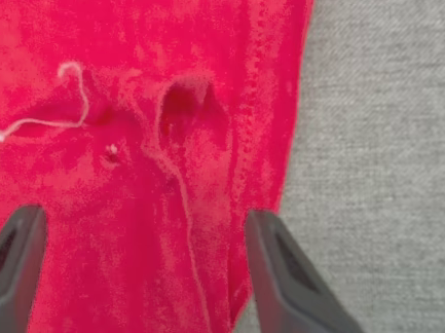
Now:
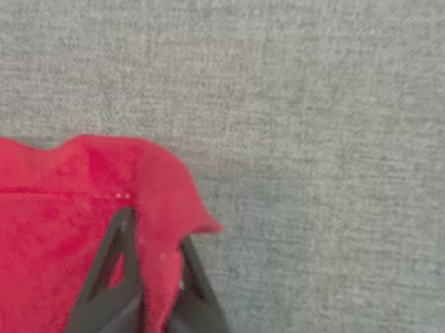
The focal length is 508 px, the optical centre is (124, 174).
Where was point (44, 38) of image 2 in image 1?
out of view
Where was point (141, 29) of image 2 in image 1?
out of view
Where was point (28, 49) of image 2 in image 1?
out of view
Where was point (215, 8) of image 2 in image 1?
out of view
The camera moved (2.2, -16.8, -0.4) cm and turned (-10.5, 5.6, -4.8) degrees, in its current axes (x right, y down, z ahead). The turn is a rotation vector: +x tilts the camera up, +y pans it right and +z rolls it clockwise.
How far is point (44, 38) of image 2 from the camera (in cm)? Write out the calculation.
Same point in image 1: out of view, so can't triangulate
Depth by eye ≈ 12.6 cm
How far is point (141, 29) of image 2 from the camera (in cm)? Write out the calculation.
Same point in image 1: out of view, so can't triangulate
Depth by eye ≈ 12.1 cm
